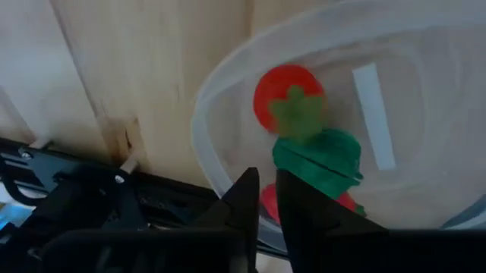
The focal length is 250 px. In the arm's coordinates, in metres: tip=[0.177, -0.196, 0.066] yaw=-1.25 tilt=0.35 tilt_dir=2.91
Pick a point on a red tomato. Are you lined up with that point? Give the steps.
Red tomato: pixel (288, 95)
Spot straight below the gripper: (276, 123)
Error right in the image ~ 0.005 m
Error up in the image ~ 0.016 m
Image right, in the arm's axes = (cos(yaw), sin(yaw)) = (cos(-1.25), sin(-1.25)) = (0.315, -0.949)
Image up, in the arm's axes = (-sin(yaw), cos(yaw)) = (0.949, 0.315)
Move = error right * image right + error up * image up = 0.005 * (0.315, -0.949) + 0.016 * (0.949, 0.315) = (0.017, 0.000) m
New position = tip + move = (0.177, -0.196) + (0.017, 0.000) = (0.194, -0.196) m
Distance to move = sqrt(0.017**2 + 0.000**2) = 0.017 m
Lined up (within 0.02 m)? 0.017 < 0.02, so yes
